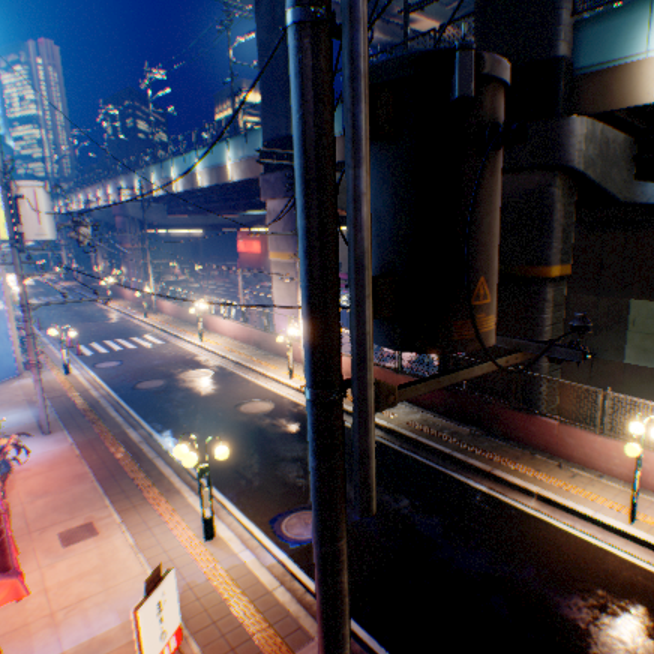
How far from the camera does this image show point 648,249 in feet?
64.5

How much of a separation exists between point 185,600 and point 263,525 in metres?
2.60

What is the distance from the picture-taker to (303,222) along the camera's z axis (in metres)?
2.41

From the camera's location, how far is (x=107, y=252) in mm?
62730

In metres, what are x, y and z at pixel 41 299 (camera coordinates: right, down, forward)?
(-28.75, -2.76, 52.31)

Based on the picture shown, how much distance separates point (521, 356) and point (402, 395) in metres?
1.33

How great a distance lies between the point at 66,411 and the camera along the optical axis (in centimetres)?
1841

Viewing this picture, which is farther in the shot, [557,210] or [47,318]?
[47,318]

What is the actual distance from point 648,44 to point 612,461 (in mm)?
10590

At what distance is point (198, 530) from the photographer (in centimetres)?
1064

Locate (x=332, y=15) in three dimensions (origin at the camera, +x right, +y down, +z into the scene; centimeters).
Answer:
(4, -143, 224)

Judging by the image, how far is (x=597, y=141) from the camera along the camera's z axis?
1345cm

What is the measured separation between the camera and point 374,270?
9.65 feet

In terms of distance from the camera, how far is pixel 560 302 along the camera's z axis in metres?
14.7

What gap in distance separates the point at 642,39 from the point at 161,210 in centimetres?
4737

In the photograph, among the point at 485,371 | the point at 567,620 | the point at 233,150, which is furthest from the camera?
the point at 233,150

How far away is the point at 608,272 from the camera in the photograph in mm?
21208

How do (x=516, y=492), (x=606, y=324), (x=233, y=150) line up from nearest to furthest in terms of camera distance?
1. (x=516, y=492)
2. (x=606, y=324)
3. (x=233, y=150)

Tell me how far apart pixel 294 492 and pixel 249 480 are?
1.45 metres

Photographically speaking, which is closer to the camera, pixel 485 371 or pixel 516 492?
pixel 485 371

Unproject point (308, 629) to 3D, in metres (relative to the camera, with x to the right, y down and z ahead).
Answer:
(-0.27, 4.89, 7.75)

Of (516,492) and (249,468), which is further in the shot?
(249,468)

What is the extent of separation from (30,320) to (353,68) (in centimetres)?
1619
